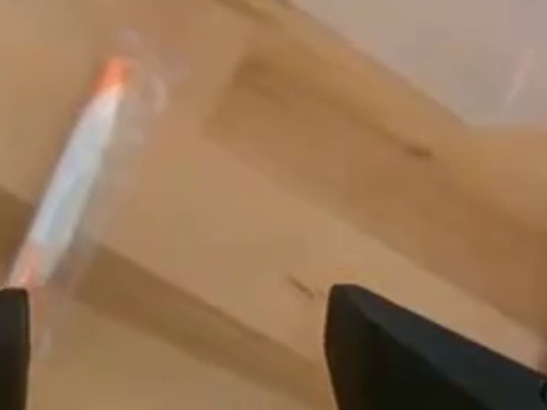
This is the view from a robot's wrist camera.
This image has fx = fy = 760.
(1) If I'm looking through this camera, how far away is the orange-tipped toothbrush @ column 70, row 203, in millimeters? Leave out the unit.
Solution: 218
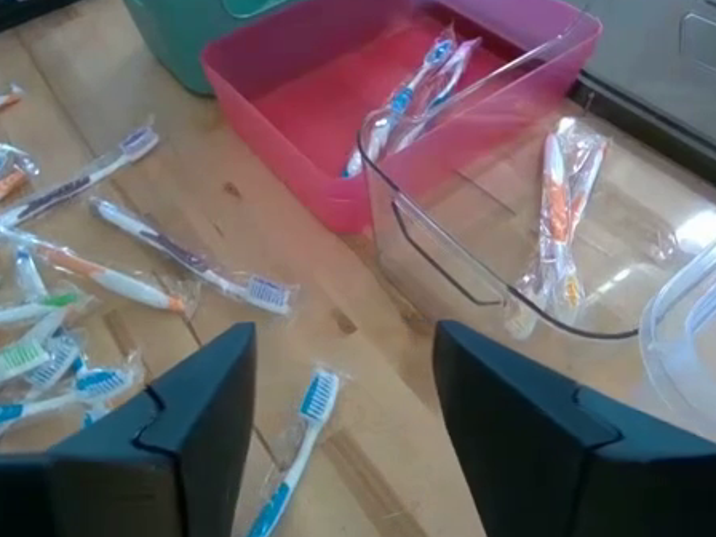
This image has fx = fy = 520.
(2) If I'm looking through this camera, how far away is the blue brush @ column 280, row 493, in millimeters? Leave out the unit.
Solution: 272
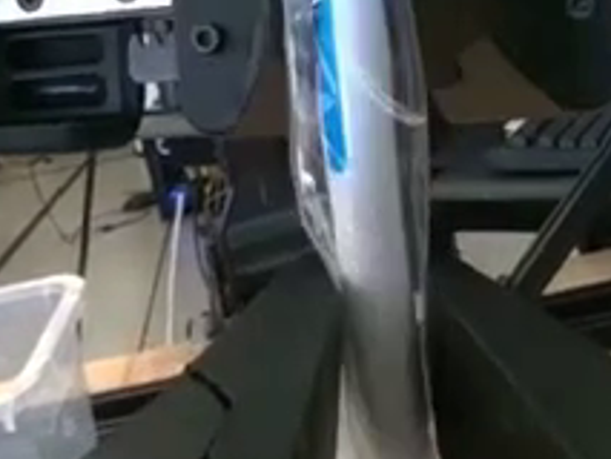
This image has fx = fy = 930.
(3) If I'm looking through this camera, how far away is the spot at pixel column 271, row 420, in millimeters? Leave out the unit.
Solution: 69
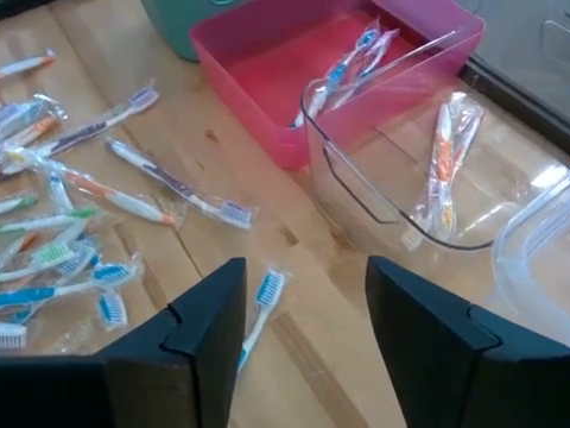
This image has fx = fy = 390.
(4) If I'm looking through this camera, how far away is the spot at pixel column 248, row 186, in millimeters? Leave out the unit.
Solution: 373
